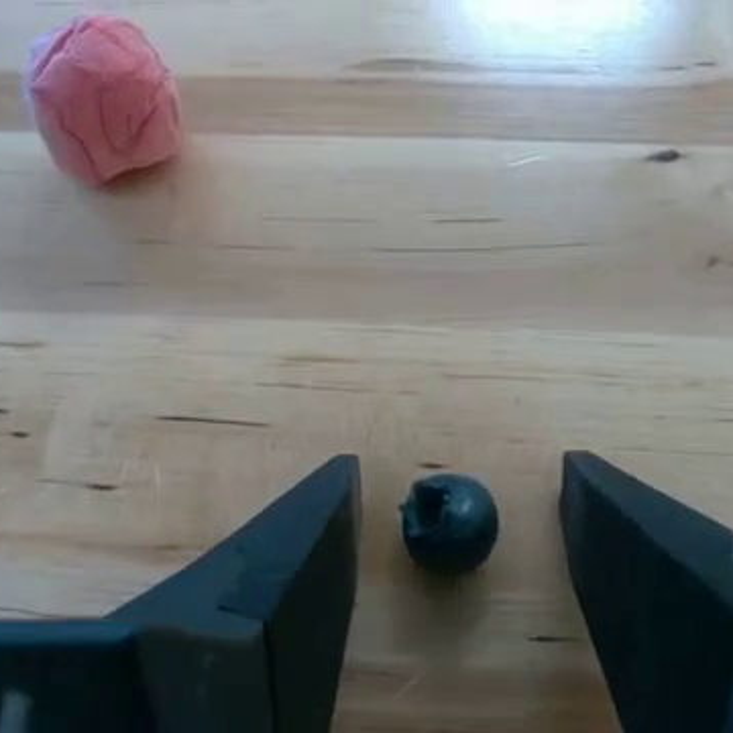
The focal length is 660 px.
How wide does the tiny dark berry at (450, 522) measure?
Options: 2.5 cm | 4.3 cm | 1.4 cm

1.4 cm

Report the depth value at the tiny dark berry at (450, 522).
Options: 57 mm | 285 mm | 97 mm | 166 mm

97 mm

